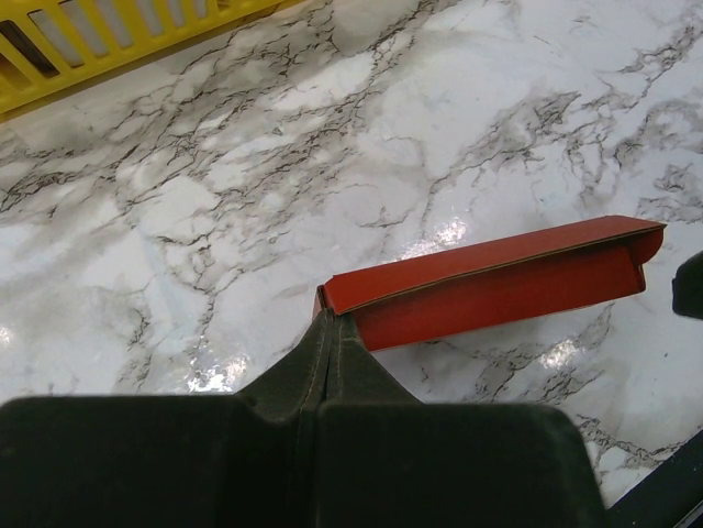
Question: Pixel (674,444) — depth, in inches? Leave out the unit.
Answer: 9.2

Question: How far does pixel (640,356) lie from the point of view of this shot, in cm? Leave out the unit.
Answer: 24.5

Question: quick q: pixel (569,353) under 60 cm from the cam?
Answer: yes

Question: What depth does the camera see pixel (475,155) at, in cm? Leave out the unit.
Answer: 27.0

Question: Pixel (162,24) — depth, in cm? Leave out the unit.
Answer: 23.9

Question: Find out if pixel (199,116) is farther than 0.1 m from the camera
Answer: yes

